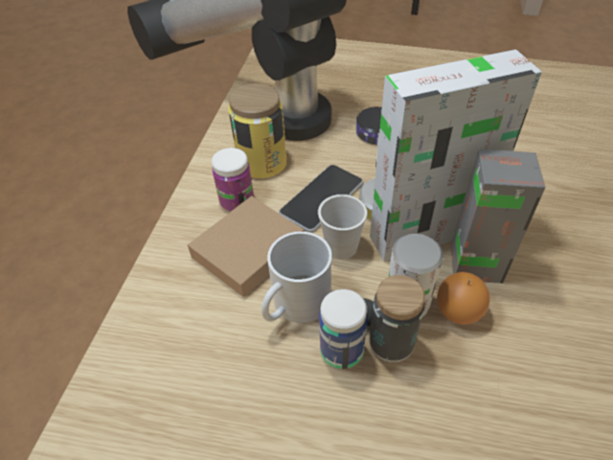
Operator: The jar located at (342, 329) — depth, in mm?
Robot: 599
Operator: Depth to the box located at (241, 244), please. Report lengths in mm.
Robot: 782
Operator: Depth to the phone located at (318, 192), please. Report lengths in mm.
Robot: 888
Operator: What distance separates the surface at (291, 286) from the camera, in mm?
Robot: 659
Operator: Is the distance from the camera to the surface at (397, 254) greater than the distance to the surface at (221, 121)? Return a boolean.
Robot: False
